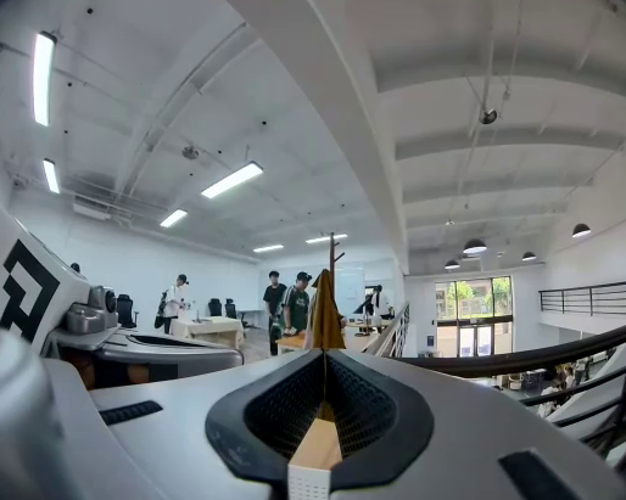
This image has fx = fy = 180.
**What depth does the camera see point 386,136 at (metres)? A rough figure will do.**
approximately 2.39 metres

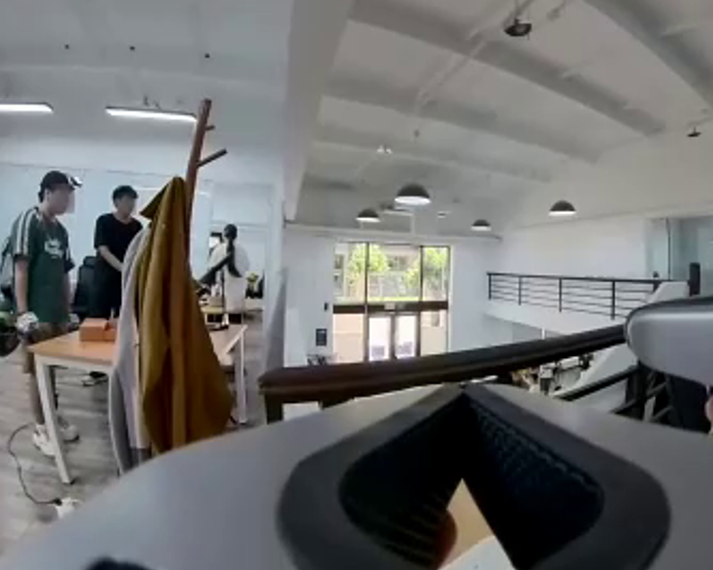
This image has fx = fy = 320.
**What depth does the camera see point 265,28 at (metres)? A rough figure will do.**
approximately 2.89 metres

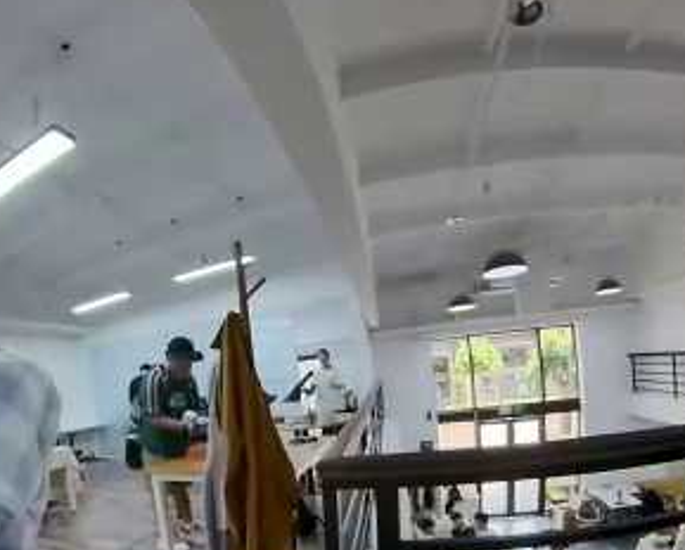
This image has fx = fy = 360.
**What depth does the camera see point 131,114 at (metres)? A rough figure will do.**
approximately 2.78 metres

